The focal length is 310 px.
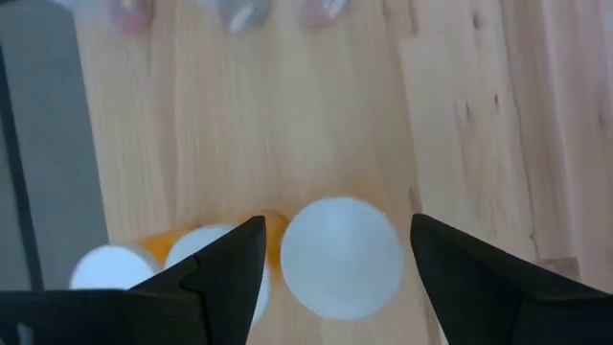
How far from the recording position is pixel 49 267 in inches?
51.98

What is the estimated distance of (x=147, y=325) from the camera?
42 millimetres

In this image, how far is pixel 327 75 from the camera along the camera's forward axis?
0.17 m

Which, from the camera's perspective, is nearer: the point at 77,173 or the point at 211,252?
the point at 211,252

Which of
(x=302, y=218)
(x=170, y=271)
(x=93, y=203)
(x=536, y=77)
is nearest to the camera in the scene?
(x=170, y=271)

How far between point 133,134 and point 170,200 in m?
0.05

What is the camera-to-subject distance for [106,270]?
13.2 centimetres

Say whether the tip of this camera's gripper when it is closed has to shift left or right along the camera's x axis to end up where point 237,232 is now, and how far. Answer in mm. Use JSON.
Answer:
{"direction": "left", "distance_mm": 31}

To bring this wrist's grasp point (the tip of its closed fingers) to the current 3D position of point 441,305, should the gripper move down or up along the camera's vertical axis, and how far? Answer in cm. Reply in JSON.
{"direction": "down", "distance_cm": 1.7}

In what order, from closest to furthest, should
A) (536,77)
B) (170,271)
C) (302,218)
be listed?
(170,271), (302,218), (536,77)

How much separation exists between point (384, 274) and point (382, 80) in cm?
24.5

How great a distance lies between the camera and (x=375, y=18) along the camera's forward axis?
0.17 m

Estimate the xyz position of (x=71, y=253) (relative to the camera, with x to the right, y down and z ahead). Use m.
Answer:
(-1.009, 0.325, 1.298)

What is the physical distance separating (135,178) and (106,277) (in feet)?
0.28

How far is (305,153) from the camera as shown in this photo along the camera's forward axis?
18.0 cm

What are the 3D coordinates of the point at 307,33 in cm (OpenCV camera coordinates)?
(-0.1, -8.2, 17.6)

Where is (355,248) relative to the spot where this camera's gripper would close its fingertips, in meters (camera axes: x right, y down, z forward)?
(0.006, 0.007, 0.002)

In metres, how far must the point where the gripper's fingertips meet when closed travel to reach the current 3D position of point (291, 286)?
0.03

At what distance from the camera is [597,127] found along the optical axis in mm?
279

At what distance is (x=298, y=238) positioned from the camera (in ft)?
0.37

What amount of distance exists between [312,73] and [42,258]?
168.0 cm

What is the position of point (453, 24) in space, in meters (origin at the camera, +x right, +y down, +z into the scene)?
(0.139, -0.147, 0.298)

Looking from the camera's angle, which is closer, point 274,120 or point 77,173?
point 274,120

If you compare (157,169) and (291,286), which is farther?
(157,169)

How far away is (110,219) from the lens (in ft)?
0.68

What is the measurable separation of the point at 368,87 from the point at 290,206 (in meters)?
0.08

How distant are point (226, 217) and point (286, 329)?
3.03 inches
